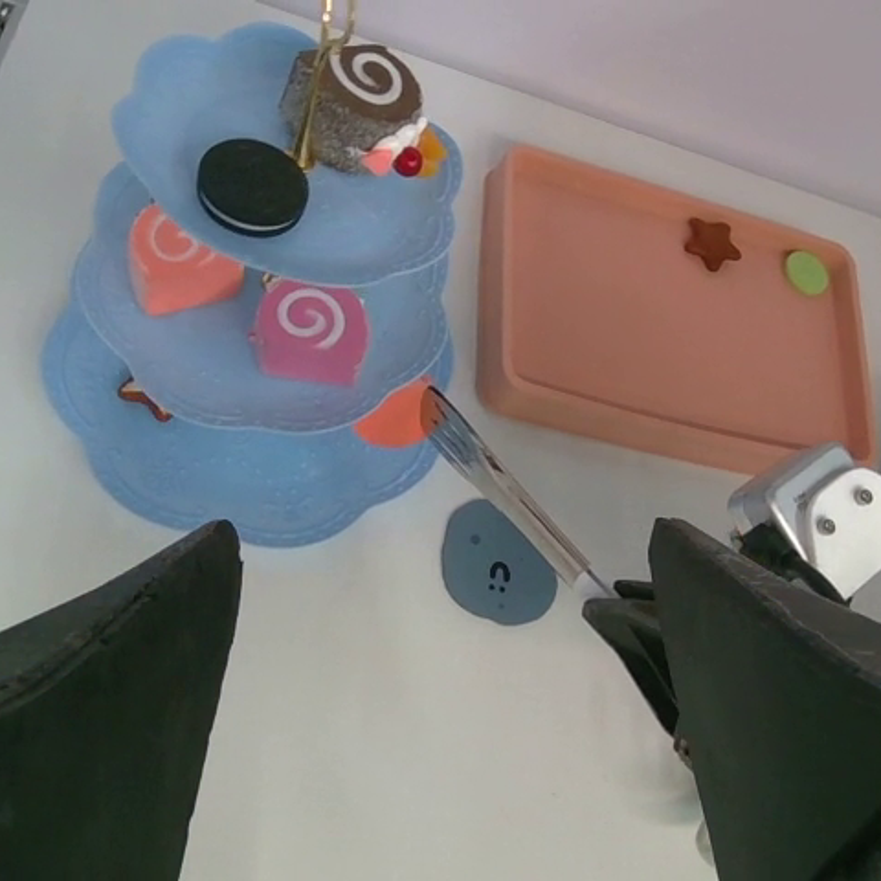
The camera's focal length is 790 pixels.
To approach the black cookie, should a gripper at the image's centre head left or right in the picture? left
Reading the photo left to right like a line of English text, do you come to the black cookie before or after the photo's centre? before
